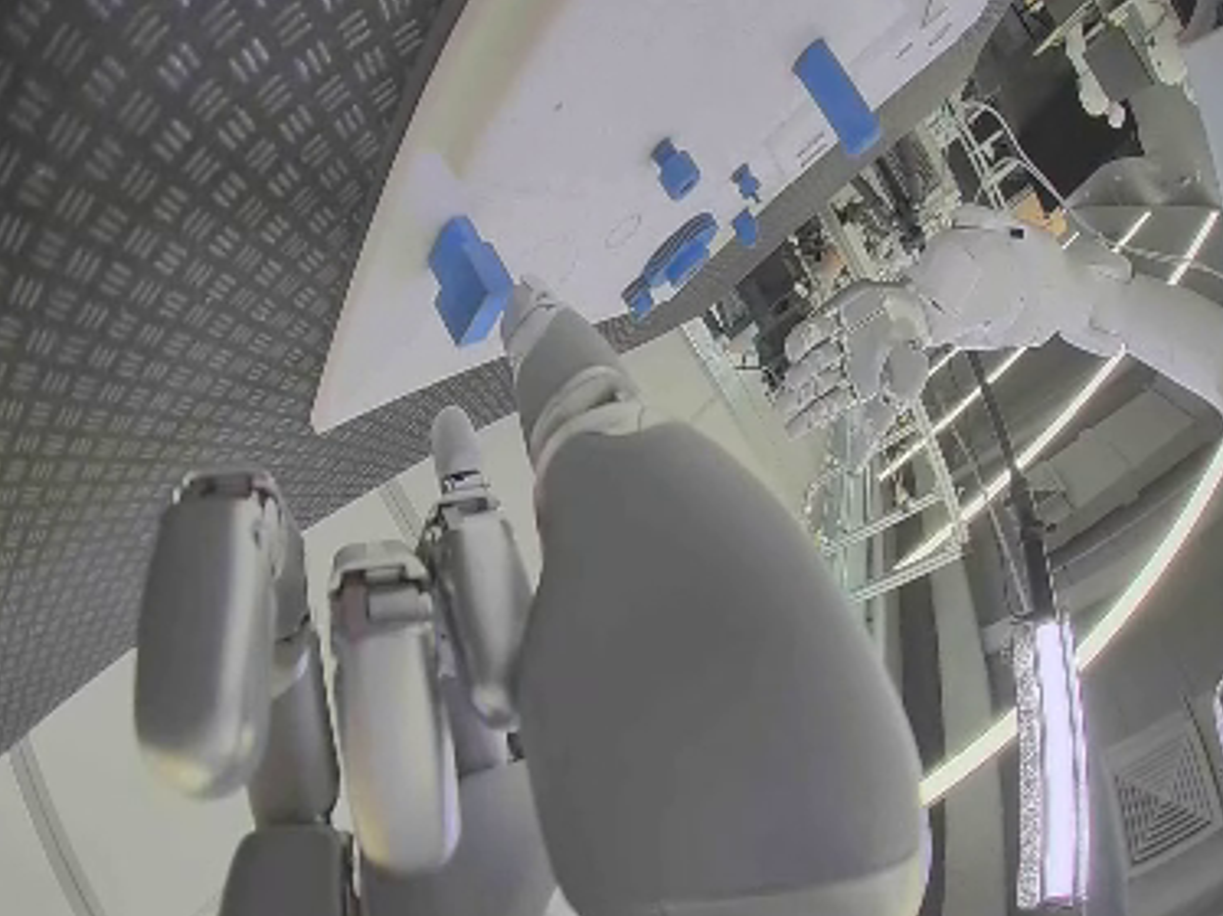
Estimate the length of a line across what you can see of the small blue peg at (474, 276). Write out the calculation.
Physical span: about 2.0 cm
Edges: (437, 295), (501, 263)
Span in the image = sqrt((501 - 437)^2 + (295 - 263)^2) = 72 px
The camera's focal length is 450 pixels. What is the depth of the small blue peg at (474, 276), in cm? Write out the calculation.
Depth = focal length * physical span / span in the image = 450 * 2.0 / 72 = 12.5 cm
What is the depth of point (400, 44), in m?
0.068
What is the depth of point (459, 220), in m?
0.118
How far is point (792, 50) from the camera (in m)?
0.119
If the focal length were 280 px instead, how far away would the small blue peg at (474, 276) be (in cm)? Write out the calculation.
Depth = focal length * physical span / span in the image = 280 * 2.0 / 72 = 7.8 cm
